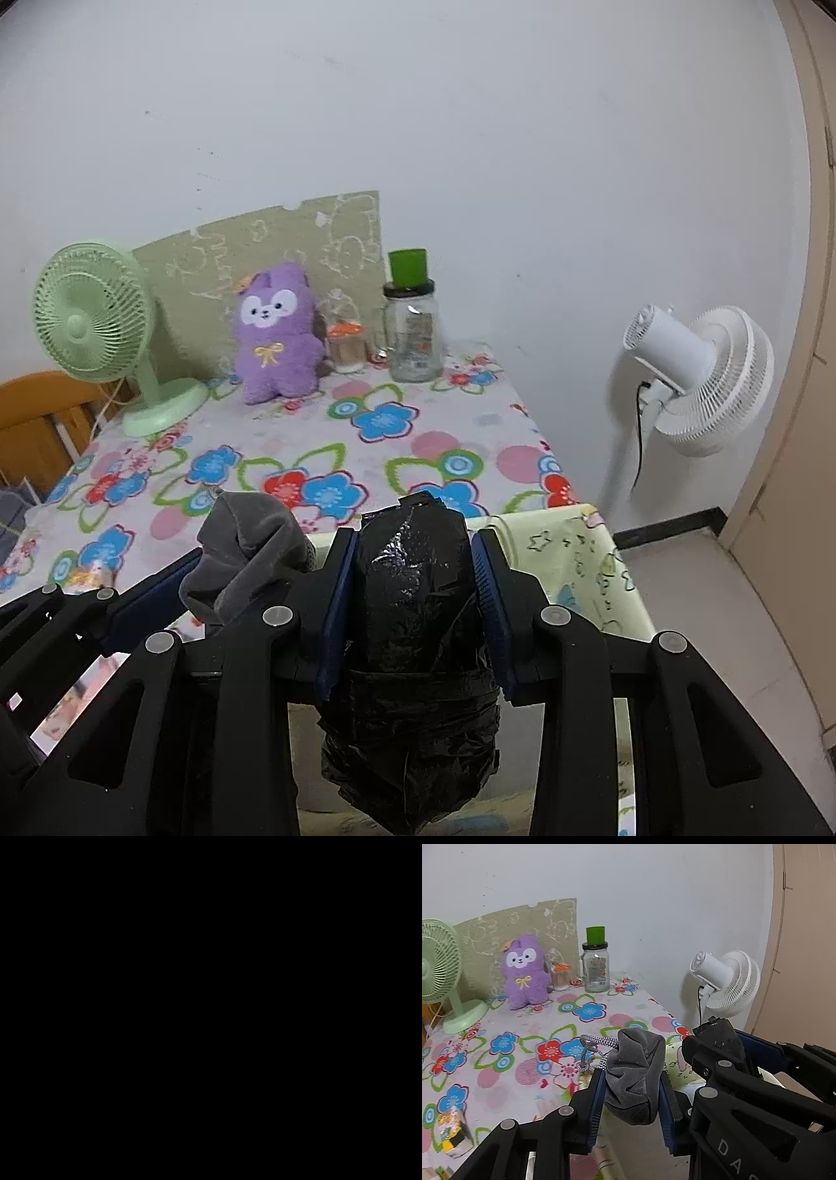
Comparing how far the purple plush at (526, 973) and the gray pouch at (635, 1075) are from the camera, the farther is the purple plush.
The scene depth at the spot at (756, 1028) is 110.4 cm.
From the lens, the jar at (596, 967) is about 52.7 cm away.
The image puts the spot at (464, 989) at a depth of 50.2 cm.
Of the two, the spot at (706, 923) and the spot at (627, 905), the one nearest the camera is the spot at (627, 905).
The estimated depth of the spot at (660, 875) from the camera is 58.8 cm.
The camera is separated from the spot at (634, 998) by 54.1 cm.
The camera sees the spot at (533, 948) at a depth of 50.6 cm.
